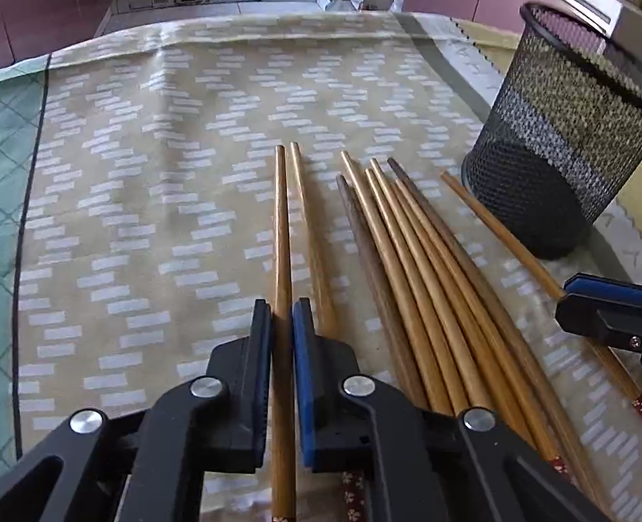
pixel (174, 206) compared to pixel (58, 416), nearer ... pixel (58, 416)
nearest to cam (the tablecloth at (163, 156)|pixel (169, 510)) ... pixel (169, 510)
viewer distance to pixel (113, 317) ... 12.9 centimeters
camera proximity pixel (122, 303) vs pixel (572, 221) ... pixel (122, 303)
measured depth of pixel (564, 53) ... 11.0 centimeters
